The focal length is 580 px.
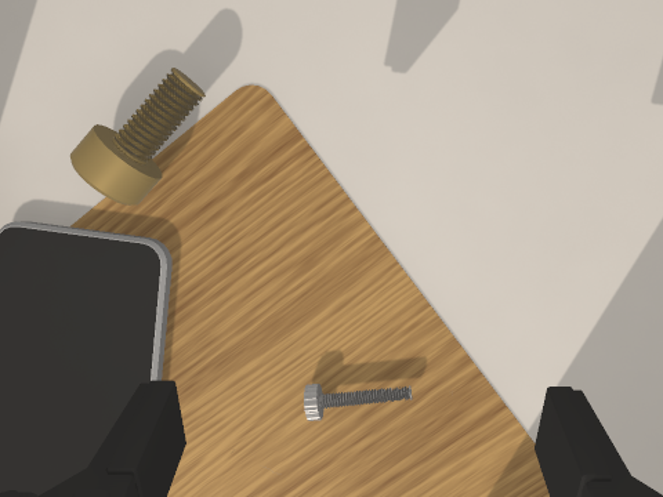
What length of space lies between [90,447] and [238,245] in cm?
10.6

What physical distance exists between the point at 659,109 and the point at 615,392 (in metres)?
0.113

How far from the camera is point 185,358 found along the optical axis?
9.82 inches

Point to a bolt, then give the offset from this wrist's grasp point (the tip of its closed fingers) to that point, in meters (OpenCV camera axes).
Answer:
[347,399], offset (-0.001, 0.017, 0.082)

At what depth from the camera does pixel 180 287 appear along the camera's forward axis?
24.7 centimetres

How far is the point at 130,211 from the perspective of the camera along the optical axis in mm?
247

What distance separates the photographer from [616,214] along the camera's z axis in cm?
21.9

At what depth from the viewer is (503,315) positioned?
22.9 centimetres

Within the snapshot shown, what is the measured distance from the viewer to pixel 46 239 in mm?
245

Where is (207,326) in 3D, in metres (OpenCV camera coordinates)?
(-0.052, 0.033, 0.247)

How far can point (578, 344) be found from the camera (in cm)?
22.6

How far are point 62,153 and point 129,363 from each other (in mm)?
92

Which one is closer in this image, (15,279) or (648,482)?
(648,482)

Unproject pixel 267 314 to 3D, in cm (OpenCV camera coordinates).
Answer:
(-2.6, 2.7, 24.2)

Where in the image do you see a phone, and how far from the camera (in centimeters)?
(66, 347), 24.8 centimeters

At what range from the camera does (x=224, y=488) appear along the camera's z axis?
9.92 inches

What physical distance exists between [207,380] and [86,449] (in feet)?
0.191
